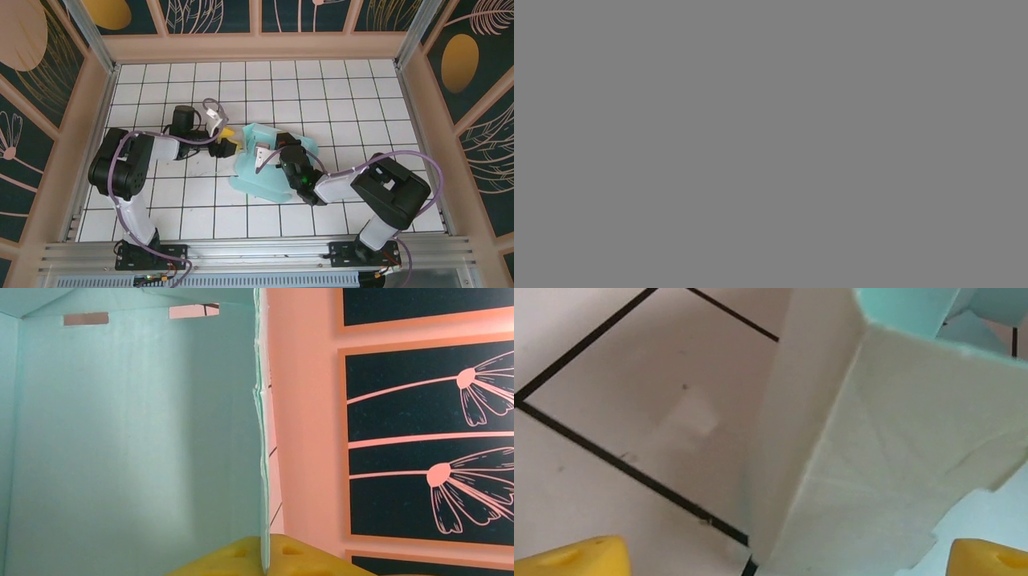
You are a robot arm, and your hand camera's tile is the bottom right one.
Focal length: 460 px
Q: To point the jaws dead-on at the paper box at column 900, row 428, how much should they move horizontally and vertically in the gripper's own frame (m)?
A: Right by 0.023 m; up by 0.024 m.
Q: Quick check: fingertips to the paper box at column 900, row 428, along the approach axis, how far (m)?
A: 0.014 m.
